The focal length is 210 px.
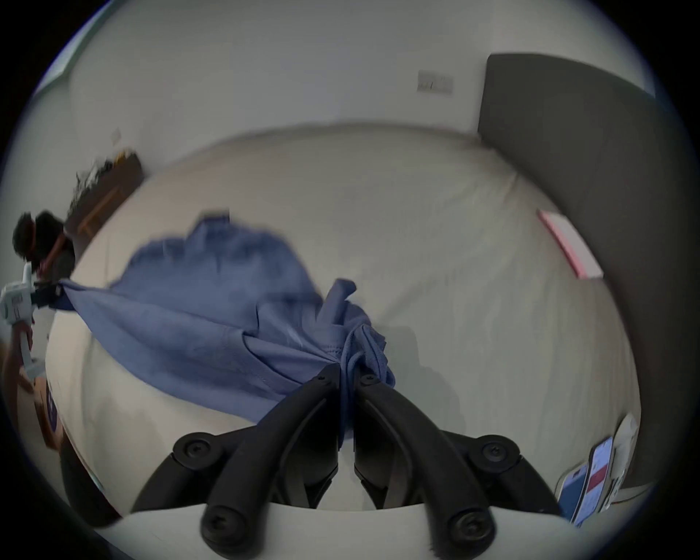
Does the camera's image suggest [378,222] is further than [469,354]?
Yes

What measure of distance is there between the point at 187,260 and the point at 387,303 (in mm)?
334

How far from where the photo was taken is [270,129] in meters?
0.826

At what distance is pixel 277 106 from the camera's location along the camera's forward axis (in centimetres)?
76.8

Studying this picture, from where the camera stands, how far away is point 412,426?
56 mm

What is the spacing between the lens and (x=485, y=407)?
6.23 inches

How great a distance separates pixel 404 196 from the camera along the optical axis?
36.7 centimetres

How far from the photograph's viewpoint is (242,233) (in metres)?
0.306

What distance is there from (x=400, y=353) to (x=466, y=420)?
10.2 centimetres

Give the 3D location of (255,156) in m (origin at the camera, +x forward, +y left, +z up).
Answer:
(0.578, 0.323, 0.422)

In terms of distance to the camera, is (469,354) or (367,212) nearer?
(469,354)

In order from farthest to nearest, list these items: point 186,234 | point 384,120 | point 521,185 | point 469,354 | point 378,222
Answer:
point 384,120 → point 521,185 → point 186,234 → point 378,222 → point 469,354

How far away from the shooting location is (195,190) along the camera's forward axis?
48.8 cm

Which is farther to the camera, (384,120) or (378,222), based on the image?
(384,120)

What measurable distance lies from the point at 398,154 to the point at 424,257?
0.396 m

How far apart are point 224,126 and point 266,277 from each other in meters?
1.204

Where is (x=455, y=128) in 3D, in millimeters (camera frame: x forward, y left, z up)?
(749, -519, 744)

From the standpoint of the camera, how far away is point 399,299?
24.0cm

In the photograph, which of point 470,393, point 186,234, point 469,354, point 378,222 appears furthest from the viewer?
point 186,234

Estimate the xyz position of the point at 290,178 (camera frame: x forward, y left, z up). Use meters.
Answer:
(0.442, 0.143, 0.243)

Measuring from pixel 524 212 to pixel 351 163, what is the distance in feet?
1.432

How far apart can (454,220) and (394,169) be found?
0.215 m

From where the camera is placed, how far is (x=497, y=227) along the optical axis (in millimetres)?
313
